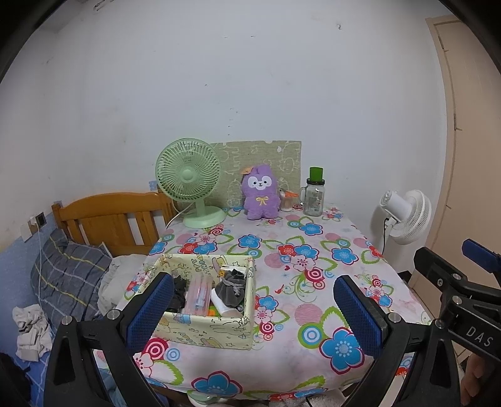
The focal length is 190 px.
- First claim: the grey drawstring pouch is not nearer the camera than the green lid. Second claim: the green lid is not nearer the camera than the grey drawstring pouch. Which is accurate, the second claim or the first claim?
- the second claim
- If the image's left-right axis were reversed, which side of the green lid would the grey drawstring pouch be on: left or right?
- right
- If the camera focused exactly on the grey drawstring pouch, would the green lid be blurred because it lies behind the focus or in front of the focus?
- behind the focus
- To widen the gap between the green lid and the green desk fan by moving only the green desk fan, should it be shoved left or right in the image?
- left
